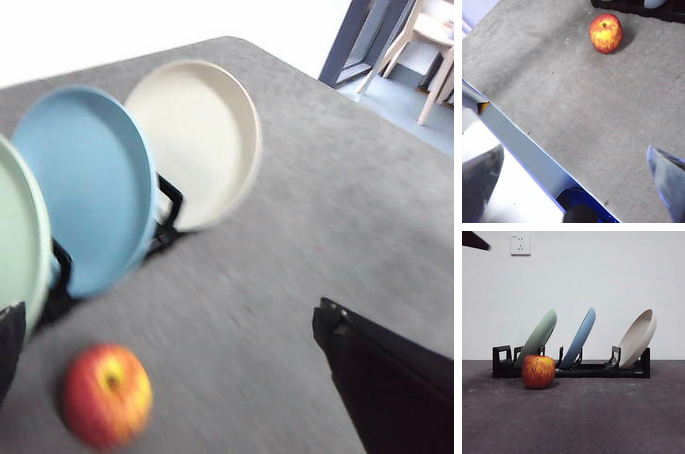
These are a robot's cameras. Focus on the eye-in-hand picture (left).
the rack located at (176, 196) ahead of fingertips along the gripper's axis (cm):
36.7
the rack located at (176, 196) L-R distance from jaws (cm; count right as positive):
0.5
